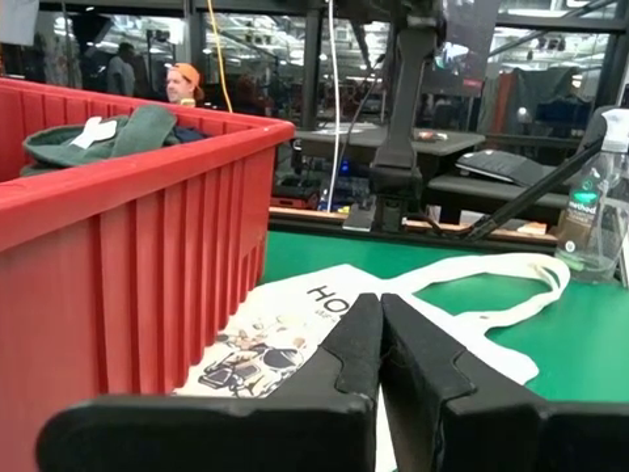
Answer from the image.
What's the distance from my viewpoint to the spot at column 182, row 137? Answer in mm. Depth: 527 millimeters.
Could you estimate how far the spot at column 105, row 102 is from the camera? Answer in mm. 562 millimeters or so.
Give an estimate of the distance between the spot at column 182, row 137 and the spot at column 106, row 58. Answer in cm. 336.3 centimeters
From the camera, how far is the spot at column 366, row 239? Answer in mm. It's about 773 millimeters away.
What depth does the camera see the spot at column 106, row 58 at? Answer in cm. Roughly 330.6 centimeters from the viewpoint.
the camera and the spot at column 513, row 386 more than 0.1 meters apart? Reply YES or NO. NO
